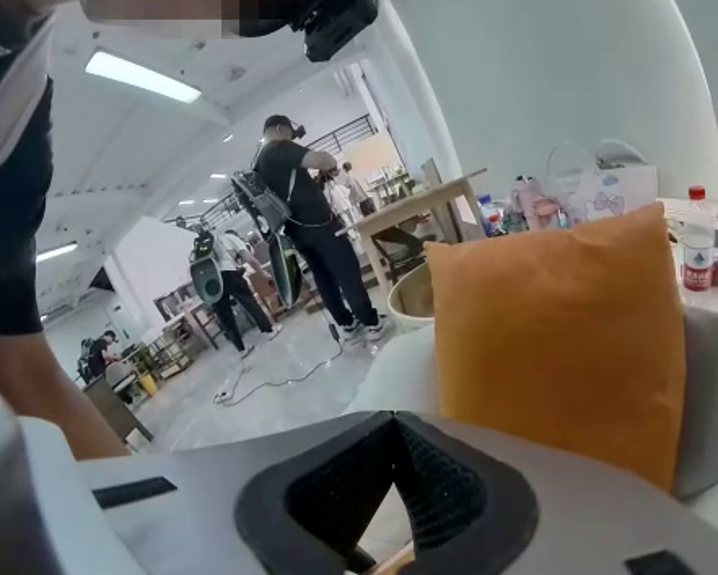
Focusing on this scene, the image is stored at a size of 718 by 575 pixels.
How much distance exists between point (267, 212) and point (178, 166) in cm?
313.5

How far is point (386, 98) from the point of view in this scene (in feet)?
9.055

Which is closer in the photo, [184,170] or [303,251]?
[303,251]

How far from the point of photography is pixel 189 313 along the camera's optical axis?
3.676 m

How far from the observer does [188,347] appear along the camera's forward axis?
4.143m

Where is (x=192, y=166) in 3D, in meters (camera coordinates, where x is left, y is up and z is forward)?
(2.526, 1.780, 3.216)

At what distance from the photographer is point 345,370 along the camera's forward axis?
1.507m

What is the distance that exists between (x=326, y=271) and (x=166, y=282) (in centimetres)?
459.1

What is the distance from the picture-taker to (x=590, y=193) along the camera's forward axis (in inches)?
21.29

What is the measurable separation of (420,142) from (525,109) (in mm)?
1559

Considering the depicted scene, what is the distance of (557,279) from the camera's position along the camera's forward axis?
0.246 meters

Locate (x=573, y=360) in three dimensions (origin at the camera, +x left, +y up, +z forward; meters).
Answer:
(-0.252, -0.088, 0.220)

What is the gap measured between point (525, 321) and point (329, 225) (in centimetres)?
128.2

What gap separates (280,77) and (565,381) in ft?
12.604

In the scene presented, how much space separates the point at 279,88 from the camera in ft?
8.620

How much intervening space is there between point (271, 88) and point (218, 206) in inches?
102.92

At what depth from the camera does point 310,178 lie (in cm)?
138.1

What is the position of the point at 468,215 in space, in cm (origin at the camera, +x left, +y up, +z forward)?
(-85.3, 57.7, 178.9)

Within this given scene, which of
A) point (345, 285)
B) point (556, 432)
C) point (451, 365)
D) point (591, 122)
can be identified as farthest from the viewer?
point (345, 285)

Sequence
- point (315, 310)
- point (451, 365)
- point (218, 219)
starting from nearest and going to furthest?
point (451, 365)
point (315, 310)
point (218, 219)

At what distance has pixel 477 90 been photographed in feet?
3.352

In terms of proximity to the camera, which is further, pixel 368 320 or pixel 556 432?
pixel 368 320

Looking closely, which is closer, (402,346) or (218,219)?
(402,346)
